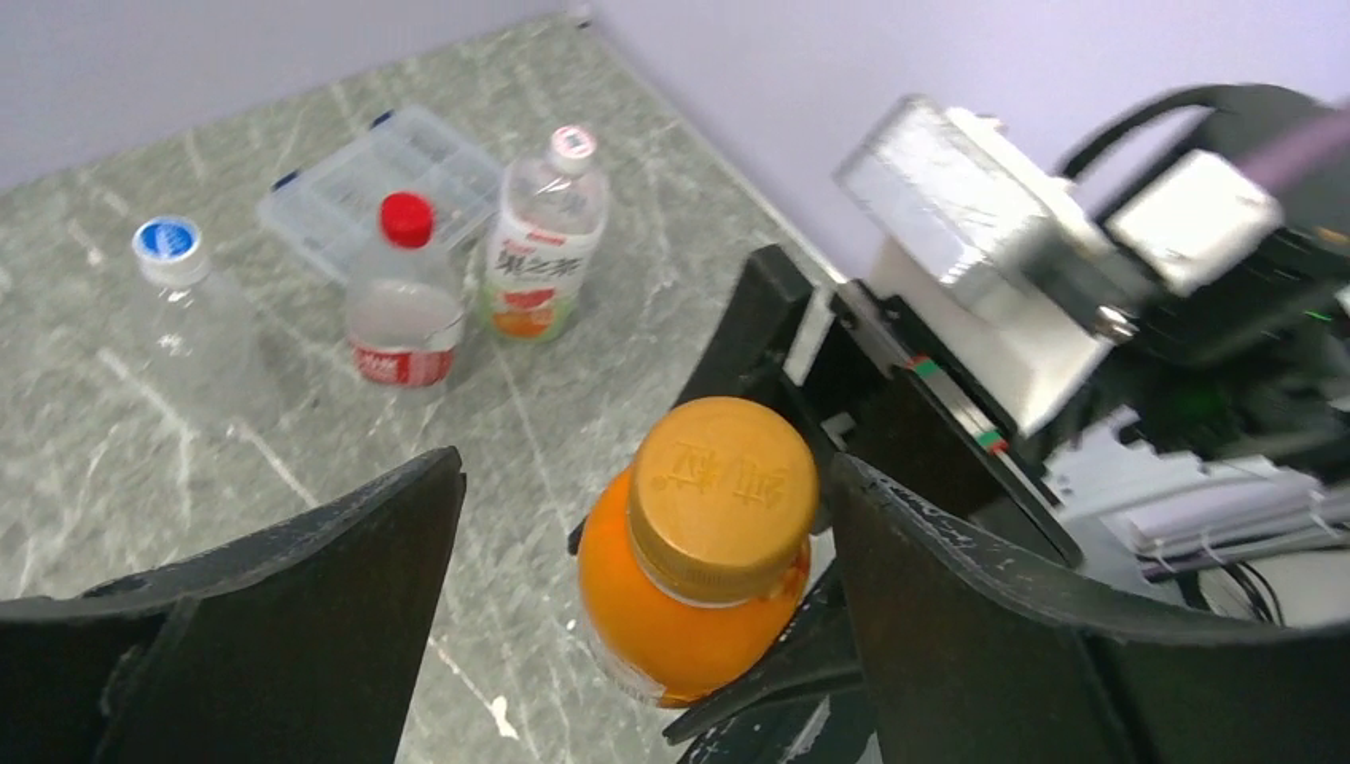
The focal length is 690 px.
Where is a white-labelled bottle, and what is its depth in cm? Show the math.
Location: (543, 239)
Edge pixels: (497, 220), (599, 245)
Apparent size = √((599 - 497)² + (245 - 220)²) = 105 px
Actual size ≈ 7.8 cm
Distance from the camera = focal length · actual size / apparent size = 690 · 7.8 / 105 = 51.3 cm
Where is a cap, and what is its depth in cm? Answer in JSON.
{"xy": [723, 495], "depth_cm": 13.9}
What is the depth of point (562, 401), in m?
0.641
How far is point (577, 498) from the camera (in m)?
0.603
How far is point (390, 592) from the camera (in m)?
0.112
